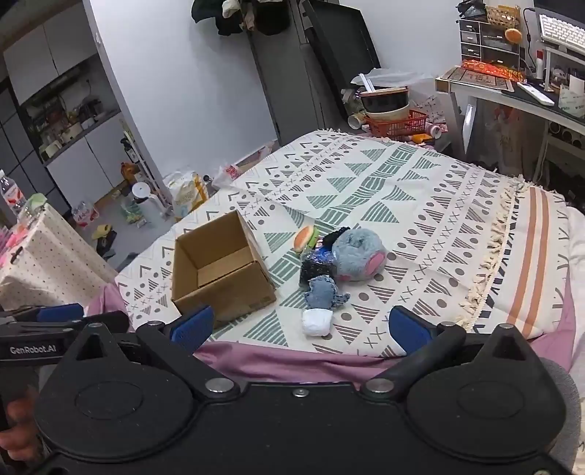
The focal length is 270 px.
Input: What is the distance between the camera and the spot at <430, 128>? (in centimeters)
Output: 77.7 centimeters
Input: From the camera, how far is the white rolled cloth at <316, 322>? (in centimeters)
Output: 38.1 centimeters
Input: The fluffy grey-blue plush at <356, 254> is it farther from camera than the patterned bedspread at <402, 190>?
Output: no
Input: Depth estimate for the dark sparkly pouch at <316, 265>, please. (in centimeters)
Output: 43.1 centimeters
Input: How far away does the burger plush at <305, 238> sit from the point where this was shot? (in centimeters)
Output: 50.0 centimeters
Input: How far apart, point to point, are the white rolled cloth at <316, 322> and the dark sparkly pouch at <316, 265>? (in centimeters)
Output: 9.3 centimeters
